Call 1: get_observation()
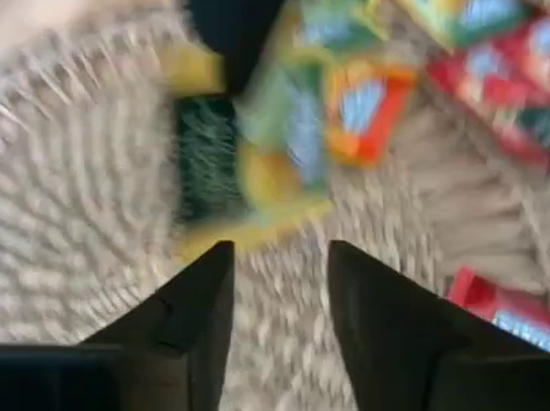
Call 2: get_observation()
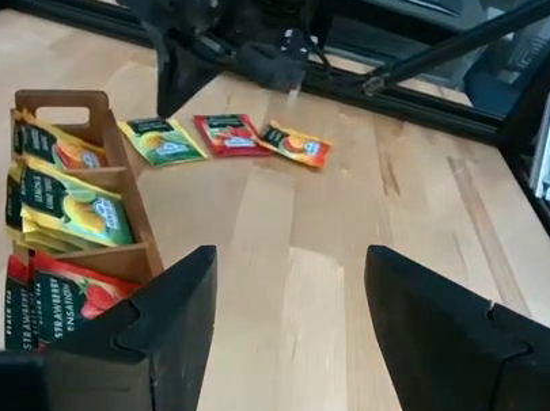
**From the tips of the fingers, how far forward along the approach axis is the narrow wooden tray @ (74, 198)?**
Along the gripper's pointing direction, the narrow wooden tray @ (74, 198) lies ahead of the fingertips by 16.3 cm.

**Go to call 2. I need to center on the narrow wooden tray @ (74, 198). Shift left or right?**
The narrow wooden tray @ (74, 198) lies to the gripper's left.

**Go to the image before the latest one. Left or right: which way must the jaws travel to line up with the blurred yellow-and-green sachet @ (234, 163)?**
To center on the blurred yellow-and-green sachet @ (234, 163), the arm must translate left.

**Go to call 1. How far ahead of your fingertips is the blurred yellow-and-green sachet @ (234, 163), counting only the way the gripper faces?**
Ignoring sideways offset, the blurred yellow-and-green sachet @ (234, 163) is ahead of the fingertips along the gripper's pointing direction by 11.2 cm.

